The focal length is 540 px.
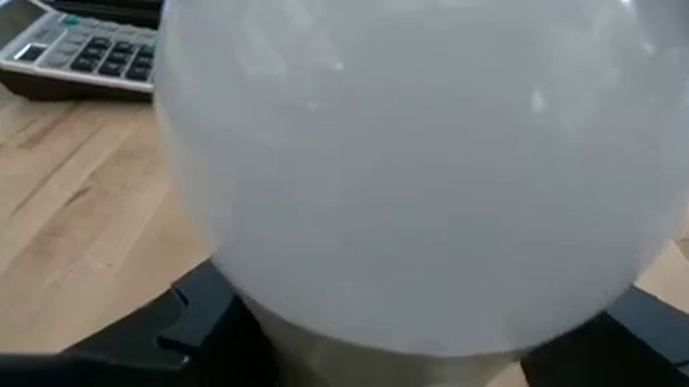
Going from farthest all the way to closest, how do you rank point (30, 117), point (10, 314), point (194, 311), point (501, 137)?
point (30, 117)
point (10, 314)
point (194, 311)
point (501, 137)

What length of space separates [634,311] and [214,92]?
0.059 meters

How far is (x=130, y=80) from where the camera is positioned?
32.4 cm

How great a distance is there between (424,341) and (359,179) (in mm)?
20

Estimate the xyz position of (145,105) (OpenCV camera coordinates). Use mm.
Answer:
(-120, -53, 322)

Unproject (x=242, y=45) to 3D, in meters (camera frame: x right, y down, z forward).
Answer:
(-0.010, -0.014, 0.051)

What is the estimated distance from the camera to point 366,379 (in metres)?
0.069

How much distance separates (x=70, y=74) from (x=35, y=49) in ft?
0.118

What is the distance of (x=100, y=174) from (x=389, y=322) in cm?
22.7

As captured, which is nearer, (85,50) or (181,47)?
(181,47)

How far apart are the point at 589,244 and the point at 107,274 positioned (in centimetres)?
18.3

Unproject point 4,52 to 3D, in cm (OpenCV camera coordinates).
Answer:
(-20.2, -8.3, 31.3)

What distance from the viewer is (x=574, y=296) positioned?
5.7 centimetres

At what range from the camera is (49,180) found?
241 millimetres

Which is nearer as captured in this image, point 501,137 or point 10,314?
point 501,137

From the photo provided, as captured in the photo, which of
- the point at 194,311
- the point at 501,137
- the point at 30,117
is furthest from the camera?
the point at 30,117

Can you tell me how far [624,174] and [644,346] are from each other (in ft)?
0.077

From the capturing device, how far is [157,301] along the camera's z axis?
0.241ft

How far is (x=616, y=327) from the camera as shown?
0.067 metres

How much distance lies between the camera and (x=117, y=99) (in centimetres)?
32.3

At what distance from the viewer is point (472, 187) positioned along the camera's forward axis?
0.050m

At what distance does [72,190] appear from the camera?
23.7 centimetres

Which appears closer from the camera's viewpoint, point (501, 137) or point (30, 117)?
point (501, 137)
